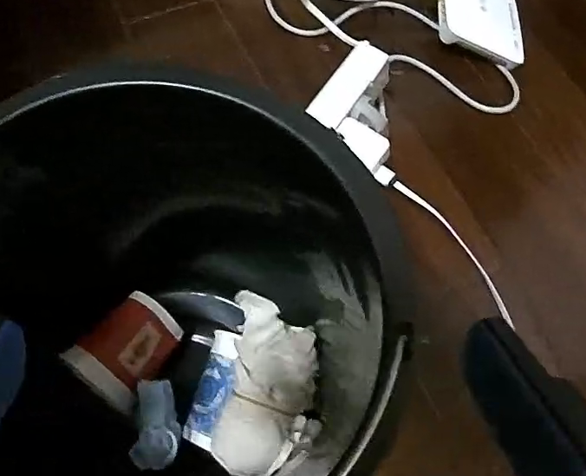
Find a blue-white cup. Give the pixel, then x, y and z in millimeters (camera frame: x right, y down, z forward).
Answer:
(215, 390), at (-49, 101, 339)

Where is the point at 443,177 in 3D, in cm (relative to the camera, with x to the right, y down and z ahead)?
(15.0, -5.7, 51.3)

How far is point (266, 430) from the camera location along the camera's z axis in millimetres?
334

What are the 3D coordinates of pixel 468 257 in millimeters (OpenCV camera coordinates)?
(163, 21, 479)

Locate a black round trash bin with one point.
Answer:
(375, 212)

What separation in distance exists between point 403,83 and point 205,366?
373 mm

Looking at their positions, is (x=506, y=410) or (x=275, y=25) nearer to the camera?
(x=506, y=410)

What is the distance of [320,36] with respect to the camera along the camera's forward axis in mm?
586

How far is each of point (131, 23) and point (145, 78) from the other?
1.323 ft

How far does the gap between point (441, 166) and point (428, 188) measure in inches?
1.20

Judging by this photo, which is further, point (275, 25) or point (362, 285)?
point (275, 25)

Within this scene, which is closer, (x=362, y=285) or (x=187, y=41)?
(x=362, y=285)

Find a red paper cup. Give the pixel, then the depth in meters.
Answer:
[133, 347], 0.325 meters

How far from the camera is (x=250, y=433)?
333mm

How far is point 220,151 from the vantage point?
0.904ft

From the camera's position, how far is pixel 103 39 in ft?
1.87

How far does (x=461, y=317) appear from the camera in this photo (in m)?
0.45

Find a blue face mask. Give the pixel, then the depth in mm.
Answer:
[156, 425], 316 mm

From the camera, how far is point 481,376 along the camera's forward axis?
103 millimetres

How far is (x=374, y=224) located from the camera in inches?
8.47

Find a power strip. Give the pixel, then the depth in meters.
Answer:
[354,108], 0.470 meters

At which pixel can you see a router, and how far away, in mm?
[484, 9], 568 mm

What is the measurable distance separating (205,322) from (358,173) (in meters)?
0.19
